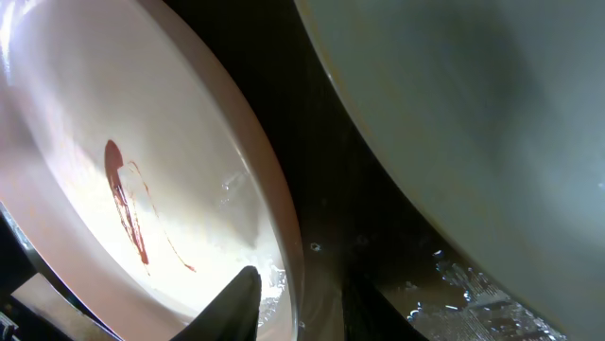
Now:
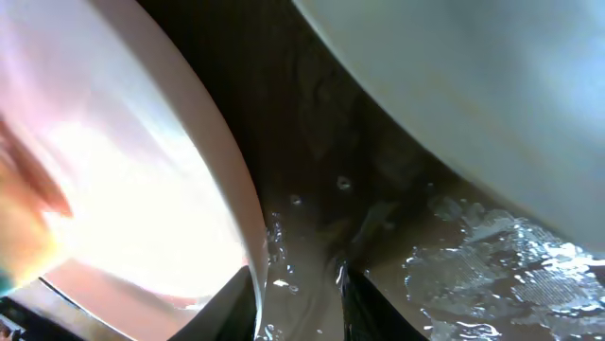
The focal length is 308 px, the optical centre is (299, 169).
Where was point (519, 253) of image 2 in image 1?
[516, 322]
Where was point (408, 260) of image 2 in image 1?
[413, 312]
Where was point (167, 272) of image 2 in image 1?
[179, 292]
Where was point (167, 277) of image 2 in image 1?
[178, 296]
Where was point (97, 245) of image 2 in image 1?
[114, 258]
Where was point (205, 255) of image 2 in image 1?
[220, 282]
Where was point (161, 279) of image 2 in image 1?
[171, 298]
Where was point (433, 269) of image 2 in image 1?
[436, 325]
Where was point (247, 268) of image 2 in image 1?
moved
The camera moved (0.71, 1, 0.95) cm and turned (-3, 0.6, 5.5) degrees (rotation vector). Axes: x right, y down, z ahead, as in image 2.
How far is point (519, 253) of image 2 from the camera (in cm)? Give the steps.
Match in image 1: (516, 322)
Lens distortion: small
With the camera's turn undone = (516, 322) rotated by (3, -0.6, -5.5) degrees = (519, 281)
Disparity in y = 281 - 253 = 28 px
Pixels from centre = 281 - 169 = 112 px
Depth = (focal length * move down - pixels from centre * move ahead) / disparity = (308 * 1 - 112 * 0.95) / 28 = (308 - 106.4) / 28 = 201.6 / 28 = 7.2 cm
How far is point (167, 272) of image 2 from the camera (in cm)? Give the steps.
Match in image 1: (179, 292)
Lens distortion: small
With the camera's turn undone = (179, 292) rotated by (3, -0.6, -5.5) degrees = (189, 285)
Disparity in x = 189 - 167 = 22 px
Pixels from centre = 189 - 299 = -110 px
Depth = (focal length * move right - pixels from centre * move ahead) / disparity = (308 * 0.71 - (-110) * 0.95) / 22 = (218.68 - (-104.5)) / 22 = 323.18 / 22 = 14.7 cm
